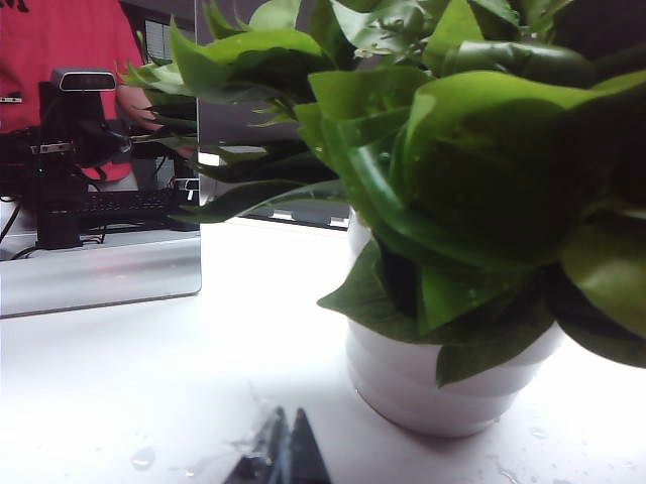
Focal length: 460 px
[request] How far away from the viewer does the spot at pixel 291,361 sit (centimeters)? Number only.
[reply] 33.5
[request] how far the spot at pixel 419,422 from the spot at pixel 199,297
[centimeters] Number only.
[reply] 20.3
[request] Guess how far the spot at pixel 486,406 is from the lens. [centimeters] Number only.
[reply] 27.1
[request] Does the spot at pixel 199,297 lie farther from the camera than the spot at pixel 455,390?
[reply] Yes
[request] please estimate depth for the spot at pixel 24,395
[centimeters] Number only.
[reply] 27.9
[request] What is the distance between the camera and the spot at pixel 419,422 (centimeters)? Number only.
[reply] 28.9
